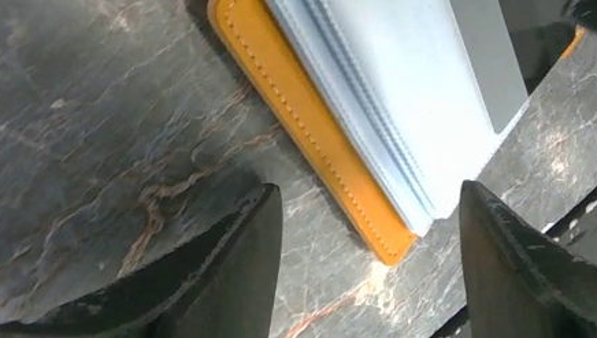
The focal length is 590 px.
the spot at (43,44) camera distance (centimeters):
11
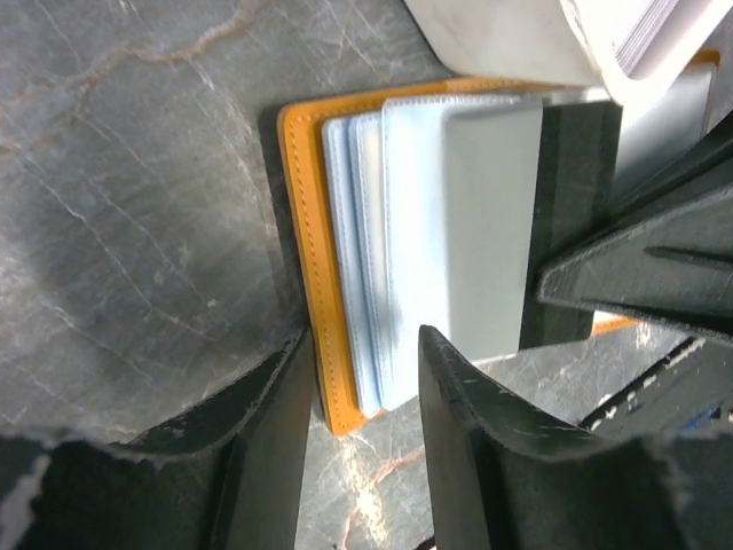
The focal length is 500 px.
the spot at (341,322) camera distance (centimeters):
15
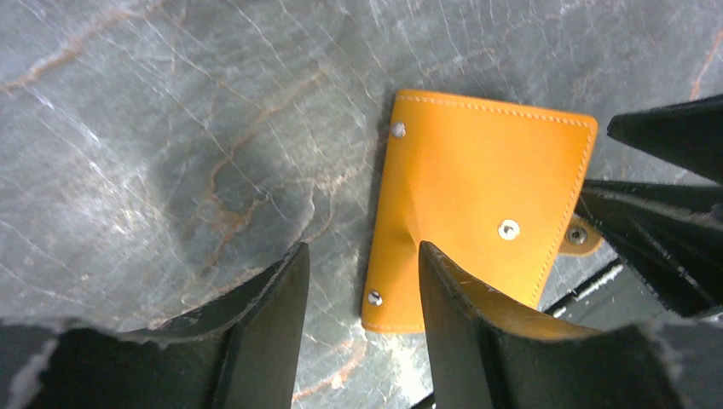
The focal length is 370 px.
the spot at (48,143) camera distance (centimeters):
11
